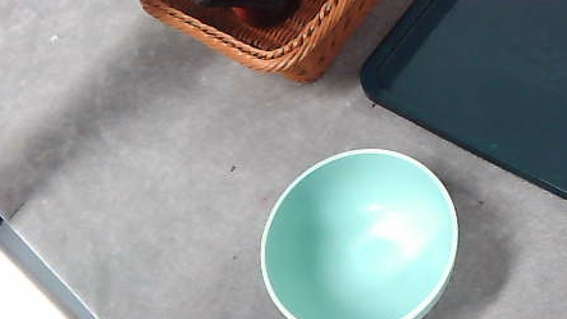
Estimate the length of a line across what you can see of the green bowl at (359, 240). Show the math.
Actual size: about 12.3 cm
Edge pixels: (261, 244), (456, 244)
Size in the image = 456 - 261 = 195 px
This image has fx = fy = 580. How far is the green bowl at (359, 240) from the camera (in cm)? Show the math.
Depth = focal length * actual size / size in the image = 580 * 12.3 / 195 = 36.6 cm
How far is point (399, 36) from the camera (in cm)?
45.7
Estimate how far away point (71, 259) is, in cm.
46.9
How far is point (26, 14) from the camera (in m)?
0.636
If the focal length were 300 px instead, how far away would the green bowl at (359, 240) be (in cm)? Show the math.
Depth = focal length * actual size / size in the image = 300 * 12.3 / 195 = 18.9 cm
